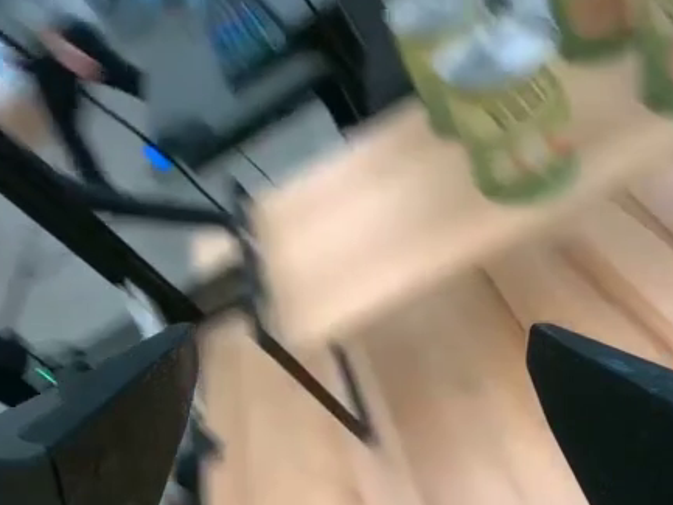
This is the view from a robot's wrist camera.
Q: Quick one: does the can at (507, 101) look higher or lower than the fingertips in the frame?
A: higher
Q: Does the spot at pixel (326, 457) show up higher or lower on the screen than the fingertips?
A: lower
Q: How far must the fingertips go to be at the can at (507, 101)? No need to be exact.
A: 22cm
